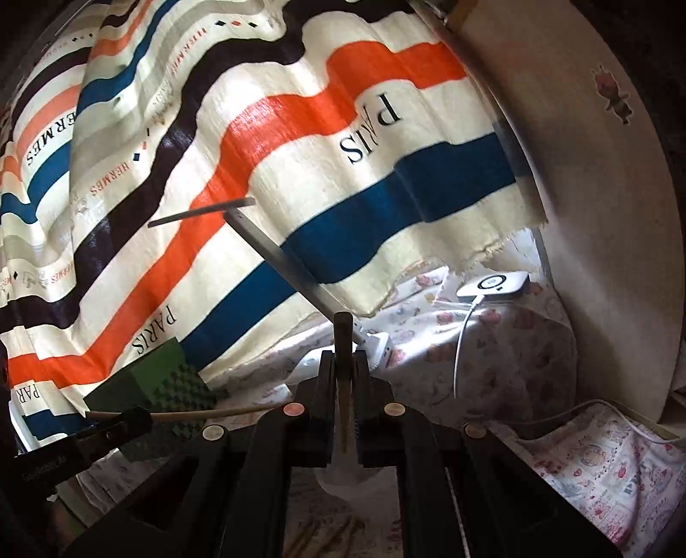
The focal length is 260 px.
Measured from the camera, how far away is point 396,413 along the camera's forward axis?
7.6cm

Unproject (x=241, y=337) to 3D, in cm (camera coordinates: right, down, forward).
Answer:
(-15.7, 7.4, 38.2)

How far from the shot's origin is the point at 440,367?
0.912ft

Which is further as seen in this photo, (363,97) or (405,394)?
(405,394)

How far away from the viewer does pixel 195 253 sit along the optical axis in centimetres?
35.3

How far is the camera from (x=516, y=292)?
259mm

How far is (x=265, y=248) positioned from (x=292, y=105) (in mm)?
166

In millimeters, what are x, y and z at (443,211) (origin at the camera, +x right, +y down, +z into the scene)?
(89, -69, 213)

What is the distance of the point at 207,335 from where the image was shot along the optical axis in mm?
386

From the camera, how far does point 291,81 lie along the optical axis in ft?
0.791

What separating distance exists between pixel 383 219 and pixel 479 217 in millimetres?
116

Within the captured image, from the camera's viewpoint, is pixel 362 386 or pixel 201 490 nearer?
pixel 201 490

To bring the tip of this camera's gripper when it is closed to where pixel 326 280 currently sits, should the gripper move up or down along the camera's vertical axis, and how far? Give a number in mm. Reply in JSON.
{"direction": "up", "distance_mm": 46}

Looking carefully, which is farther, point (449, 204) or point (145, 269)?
point (145, 269)

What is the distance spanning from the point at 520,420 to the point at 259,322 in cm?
41.6

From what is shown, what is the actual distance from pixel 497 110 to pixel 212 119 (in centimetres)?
31.9

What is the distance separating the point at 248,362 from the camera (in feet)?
1.275

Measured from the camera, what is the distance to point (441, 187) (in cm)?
20.8

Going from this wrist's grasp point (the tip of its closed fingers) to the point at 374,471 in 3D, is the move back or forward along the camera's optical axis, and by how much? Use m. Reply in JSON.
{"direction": "forward", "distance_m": 0.066}

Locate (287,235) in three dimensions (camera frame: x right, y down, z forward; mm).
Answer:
(-60, -59, 274)

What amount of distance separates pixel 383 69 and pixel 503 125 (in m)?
0.138

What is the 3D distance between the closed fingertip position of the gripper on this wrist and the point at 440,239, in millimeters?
157

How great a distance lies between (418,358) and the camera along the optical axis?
0.914 feet

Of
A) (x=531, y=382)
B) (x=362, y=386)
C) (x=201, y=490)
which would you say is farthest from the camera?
(x=531, y=382)

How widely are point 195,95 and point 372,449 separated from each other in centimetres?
38.4

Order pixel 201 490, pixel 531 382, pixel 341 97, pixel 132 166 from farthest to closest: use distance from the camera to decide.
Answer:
pixel 132 166, pixel 531 382, pixel 341 97, pixel 201 490

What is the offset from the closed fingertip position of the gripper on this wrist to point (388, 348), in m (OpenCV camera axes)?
(0.053, 0.033, 0.175)
